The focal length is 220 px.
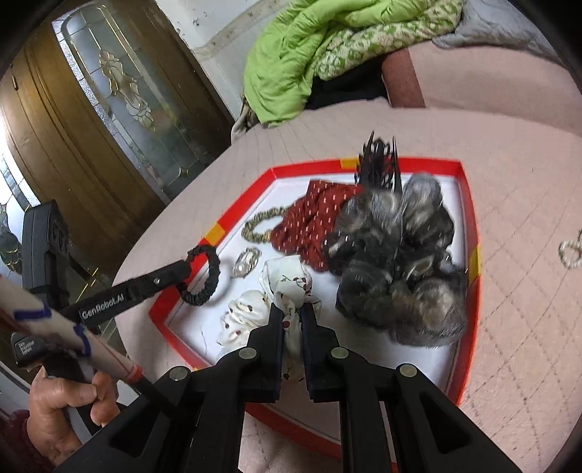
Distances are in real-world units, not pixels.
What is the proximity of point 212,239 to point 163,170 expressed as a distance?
2.759 feet

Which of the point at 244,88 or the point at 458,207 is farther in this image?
the point at 244,88

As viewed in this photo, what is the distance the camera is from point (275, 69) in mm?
507

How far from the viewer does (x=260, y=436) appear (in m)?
0.11

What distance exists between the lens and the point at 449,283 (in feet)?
0.31

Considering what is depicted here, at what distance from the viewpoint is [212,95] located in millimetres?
923

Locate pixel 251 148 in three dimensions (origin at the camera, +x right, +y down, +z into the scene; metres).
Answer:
(-0.099, -0.283, 0.567)

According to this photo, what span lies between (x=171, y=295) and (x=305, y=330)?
0.613 feet

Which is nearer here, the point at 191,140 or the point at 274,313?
the point at 274,313

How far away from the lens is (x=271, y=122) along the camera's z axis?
599 millimetres

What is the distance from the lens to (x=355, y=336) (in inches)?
5.32

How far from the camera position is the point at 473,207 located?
12.7 cm

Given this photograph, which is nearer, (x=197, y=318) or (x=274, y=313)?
(x=274, y=313)

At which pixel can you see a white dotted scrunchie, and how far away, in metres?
(287, 280), 0.121 metres

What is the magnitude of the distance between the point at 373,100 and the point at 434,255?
0.59 metres

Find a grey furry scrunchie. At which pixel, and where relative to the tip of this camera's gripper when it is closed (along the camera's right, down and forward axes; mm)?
(400, 254), offset (61, -34, -18)

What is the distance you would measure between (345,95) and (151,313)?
2.238 ft

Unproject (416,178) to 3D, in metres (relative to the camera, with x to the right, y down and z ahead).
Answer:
(0.084, -0.048, 0.123)

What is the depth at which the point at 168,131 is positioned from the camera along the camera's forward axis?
0.83 meters
